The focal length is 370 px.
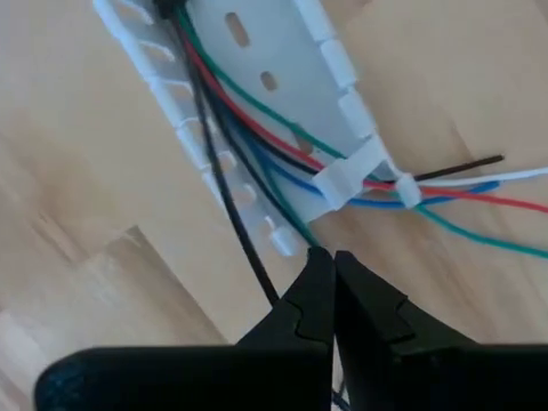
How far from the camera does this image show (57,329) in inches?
7.55

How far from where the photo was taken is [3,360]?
0.203 m

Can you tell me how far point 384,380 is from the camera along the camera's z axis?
6.0 centimetres

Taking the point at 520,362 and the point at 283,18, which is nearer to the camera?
the point at 520,362

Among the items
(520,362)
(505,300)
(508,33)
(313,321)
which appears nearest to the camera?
(520,362)

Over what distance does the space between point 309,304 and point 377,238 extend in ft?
0.289

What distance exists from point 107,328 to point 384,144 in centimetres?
15.6

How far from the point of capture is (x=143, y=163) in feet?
0.530

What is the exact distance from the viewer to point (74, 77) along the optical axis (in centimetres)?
15.8

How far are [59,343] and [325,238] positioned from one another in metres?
0.147

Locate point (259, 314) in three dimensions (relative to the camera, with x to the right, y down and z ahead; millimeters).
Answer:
(-6, 50, 170)

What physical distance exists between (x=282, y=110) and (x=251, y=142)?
0.058 feet

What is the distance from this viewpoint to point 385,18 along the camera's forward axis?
131mm

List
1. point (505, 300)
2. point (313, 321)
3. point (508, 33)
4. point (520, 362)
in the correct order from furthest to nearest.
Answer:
point (505, 300) > point (508, 33) > point (313, 321) > point (520, 362)

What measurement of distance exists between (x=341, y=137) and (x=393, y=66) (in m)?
0.032

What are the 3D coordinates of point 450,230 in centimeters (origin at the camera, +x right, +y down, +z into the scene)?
(7.2, 1.0, 14.5)

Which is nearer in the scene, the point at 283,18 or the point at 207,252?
the point at 283,18

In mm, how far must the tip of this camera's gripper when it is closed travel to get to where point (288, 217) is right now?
50

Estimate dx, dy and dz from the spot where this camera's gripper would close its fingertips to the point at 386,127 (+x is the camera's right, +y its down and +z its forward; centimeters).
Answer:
(2.5, -4.9, 3.2)

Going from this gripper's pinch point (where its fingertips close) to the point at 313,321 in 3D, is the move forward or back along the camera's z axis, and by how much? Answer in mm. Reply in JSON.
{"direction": "back", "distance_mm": 44}

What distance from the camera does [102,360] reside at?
3.5 cm

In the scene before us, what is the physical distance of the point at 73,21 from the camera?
152 mm

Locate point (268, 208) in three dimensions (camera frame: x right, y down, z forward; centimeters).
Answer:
(-0.2, 0.1, 15.6)

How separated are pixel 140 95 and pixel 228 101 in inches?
1.46

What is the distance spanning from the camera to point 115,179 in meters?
0.166

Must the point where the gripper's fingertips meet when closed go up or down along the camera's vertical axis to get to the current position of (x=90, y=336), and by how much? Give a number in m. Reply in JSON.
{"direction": "down", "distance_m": 0.046}
